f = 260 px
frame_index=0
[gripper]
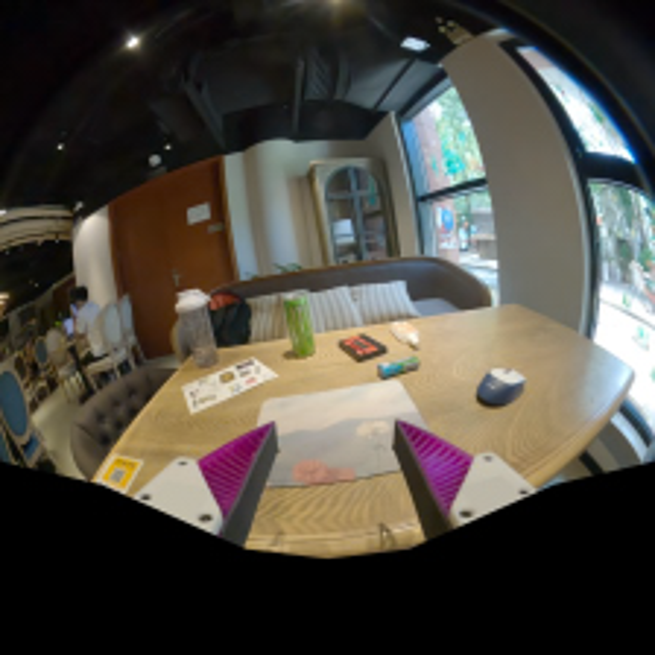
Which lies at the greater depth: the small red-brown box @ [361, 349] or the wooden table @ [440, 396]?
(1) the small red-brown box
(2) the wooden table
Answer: 1
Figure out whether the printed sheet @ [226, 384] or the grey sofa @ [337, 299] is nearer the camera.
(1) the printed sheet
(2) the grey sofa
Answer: 1
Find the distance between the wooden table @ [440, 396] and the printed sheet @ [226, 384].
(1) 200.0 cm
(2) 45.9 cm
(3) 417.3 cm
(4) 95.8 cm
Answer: 2
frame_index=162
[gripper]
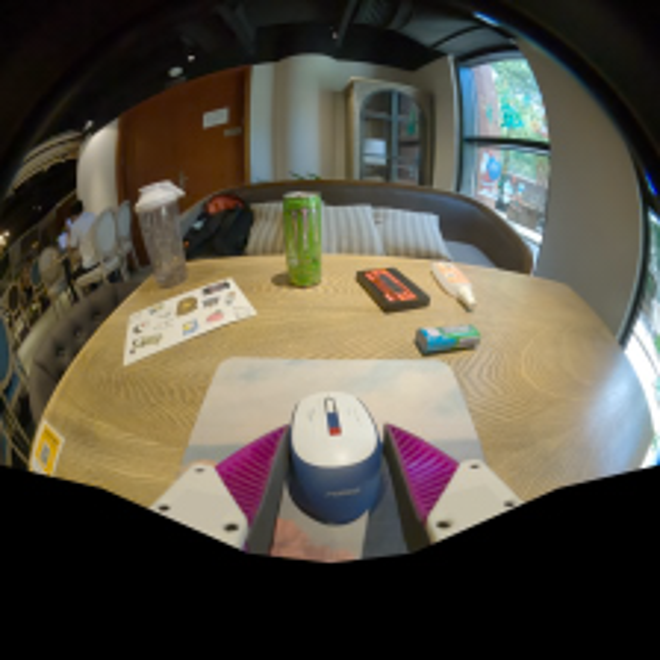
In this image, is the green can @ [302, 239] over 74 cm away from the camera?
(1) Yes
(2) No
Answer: 2
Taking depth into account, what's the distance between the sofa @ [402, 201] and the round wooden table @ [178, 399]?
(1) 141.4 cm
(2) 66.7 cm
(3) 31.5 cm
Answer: 1
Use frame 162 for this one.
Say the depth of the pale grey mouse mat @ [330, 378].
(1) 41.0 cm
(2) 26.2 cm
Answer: 2
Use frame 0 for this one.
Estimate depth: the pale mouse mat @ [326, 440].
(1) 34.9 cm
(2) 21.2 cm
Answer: 1
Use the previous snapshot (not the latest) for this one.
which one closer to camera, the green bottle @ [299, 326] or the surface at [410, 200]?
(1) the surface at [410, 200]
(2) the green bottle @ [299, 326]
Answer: 2
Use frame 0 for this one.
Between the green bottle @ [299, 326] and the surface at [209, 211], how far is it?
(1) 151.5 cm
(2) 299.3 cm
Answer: 2
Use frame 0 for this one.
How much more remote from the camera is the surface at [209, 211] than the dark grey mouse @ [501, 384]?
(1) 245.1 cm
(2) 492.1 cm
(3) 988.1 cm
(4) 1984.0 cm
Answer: 1
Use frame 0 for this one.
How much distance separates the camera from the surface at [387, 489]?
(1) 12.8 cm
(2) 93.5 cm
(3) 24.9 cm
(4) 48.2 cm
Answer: 3
